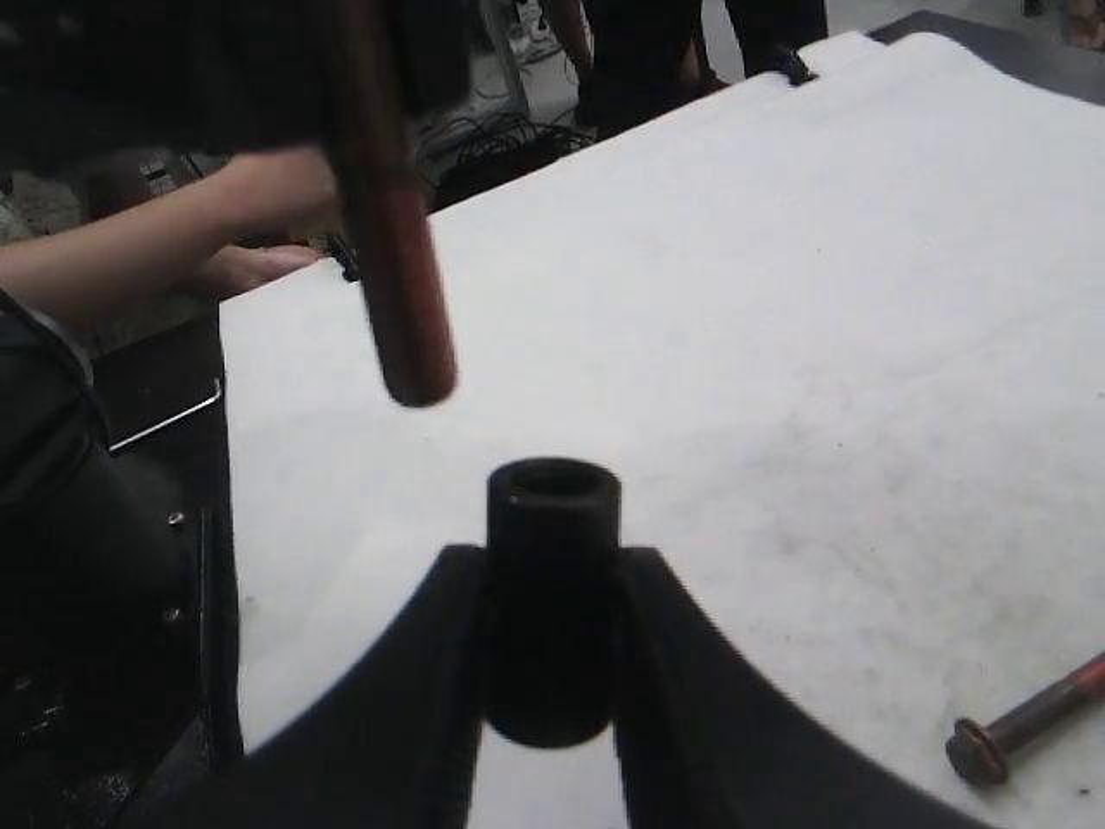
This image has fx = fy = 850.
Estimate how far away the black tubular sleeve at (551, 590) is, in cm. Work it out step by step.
Actual size ≈ 3.7 cm
Endpoints: (548, 748), (554, 458)
Size in pixels = √((554 - 548)² + (748 - 458)²) = 290 px
Depth = focal length × actual size / size in pixels = 850 × 3.7 / 290 = 10.8 cm
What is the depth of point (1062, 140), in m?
0.534
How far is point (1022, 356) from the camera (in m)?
0.403
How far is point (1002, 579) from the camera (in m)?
0.318
